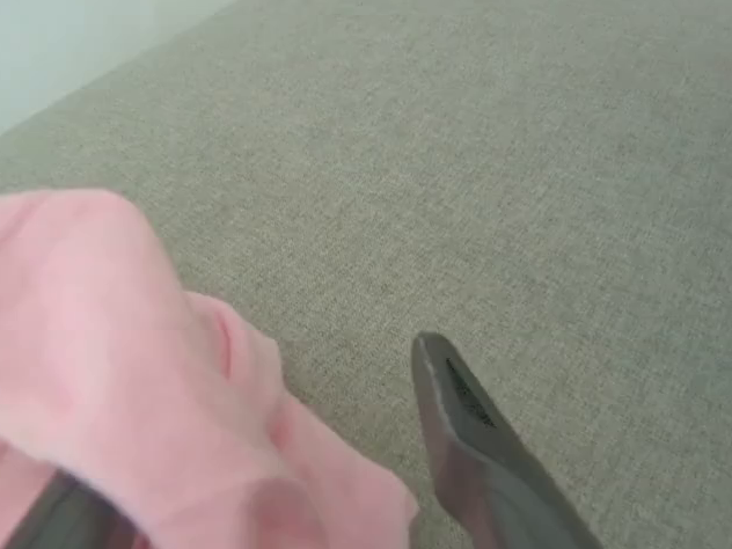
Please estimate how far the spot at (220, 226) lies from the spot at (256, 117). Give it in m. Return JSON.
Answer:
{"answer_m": 0.085}
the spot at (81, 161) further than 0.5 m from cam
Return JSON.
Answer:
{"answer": false}
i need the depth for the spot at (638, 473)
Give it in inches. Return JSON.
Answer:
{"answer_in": 6.2}
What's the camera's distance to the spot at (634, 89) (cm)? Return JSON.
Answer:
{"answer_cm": 30.8}
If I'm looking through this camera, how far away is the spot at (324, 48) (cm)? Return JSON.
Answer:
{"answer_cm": 34.3}
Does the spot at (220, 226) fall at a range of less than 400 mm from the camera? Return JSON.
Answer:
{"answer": true}
